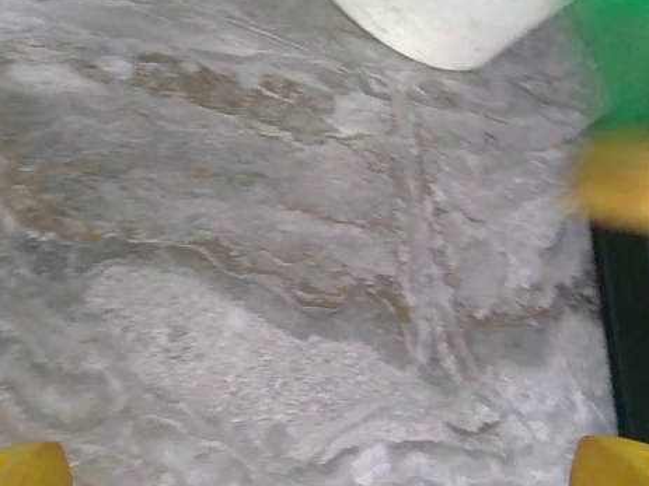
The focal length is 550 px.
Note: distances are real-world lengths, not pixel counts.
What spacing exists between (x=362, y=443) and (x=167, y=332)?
0.342ft

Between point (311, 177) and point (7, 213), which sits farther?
point (311, 177)

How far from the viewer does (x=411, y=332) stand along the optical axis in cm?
29.7

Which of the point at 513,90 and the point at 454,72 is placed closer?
the point at 454,72

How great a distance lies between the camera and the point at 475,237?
358mm

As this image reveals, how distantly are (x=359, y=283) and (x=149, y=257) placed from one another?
0.111 metres

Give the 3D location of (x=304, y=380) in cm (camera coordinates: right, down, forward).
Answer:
(-0.9, 6.3, 25.2)

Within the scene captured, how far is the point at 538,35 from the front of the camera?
1.722 feet

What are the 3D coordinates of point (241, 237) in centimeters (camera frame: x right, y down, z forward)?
(-4.0, -0.3, 26.4)

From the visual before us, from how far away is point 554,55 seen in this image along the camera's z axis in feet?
1.728

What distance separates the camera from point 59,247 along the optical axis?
0.712 feet

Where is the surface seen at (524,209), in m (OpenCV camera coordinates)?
(0.144, -0.024, 0.400)

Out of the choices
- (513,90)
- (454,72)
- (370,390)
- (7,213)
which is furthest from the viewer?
(513,90)

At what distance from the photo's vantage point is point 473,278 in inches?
13.42

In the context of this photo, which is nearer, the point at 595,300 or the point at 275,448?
the point at 275,448

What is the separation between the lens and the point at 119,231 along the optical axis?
0.233 metres

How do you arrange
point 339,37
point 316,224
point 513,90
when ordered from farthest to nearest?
point 513,90
point 339,37
point 316,224

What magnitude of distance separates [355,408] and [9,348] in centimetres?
15.1

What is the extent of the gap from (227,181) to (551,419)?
23.6cm

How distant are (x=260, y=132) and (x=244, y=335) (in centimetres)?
11.3

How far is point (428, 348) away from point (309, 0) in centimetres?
23.4

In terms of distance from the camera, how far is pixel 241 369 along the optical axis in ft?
0.779

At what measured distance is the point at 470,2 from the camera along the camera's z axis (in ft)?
1.147
